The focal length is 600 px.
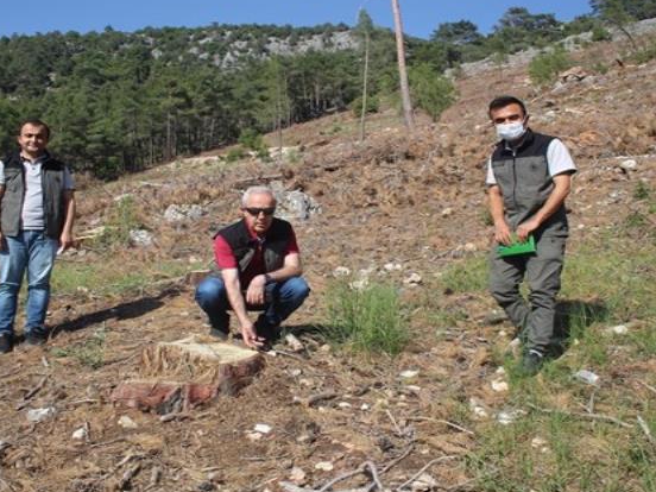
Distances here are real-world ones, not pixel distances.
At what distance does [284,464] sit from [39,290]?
259cm

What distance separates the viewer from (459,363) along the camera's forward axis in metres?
3.68

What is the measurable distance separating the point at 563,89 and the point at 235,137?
156 ft

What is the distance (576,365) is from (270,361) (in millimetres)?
1719

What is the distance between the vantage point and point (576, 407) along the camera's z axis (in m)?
2.91

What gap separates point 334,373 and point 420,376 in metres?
0.50

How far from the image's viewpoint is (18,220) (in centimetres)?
407

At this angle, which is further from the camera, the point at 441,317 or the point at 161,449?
the point at 441,317

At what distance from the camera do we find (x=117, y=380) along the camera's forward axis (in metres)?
3.28

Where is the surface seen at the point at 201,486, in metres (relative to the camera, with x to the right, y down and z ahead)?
(-0.50, 0.95, 2.35)

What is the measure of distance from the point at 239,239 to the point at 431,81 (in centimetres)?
1890

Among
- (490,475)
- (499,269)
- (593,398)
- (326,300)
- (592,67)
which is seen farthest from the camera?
(592,67)

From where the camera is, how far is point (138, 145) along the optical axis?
50734 mm

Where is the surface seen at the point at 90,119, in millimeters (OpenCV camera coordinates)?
(-17085, -9119, 42899)

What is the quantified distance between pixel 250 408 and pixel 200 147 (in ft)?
181

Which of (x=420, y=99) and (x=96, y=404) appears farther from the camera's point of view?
(x=420, y=99)

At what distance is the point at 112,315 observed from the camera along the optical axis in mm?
4952

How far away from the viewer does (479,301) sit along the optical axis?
15.8 feet

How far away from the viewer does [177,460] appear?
2.54m

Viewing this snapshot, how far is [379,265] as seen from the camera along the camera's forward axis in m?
6.46

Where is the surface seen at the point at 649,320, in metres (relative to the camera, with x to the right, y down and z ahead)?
(2.10, 0.48, 3.97)

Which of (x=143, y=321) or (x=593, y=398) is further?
(x=143, y=321)

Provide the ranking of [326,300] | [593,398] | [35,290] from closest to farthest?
1. [593,398]
2. [35,290]
3. [326,300]
